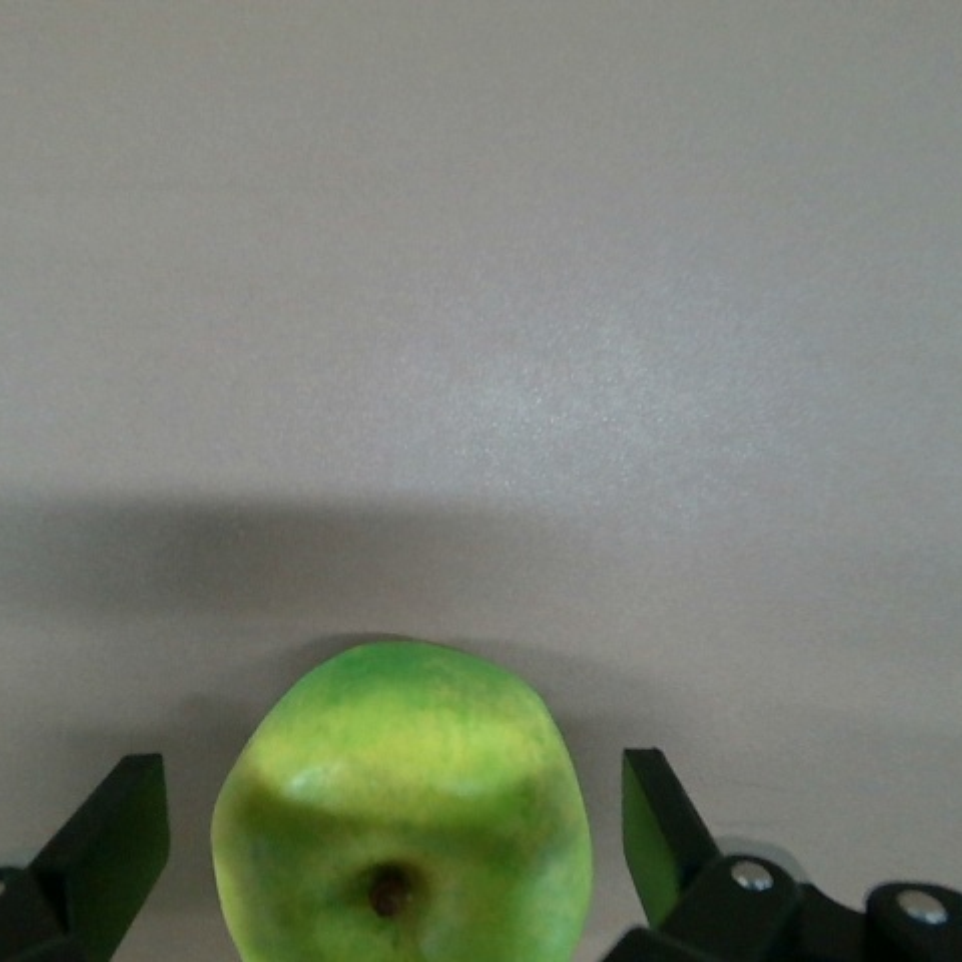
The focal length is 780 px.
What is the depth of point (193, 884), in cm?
20.3
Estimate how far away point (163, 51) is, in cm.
20.3
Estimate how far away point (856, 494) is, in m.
0.203
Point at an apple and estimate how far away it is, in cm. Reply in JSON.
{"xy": [403, 820], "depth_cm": 14.0}
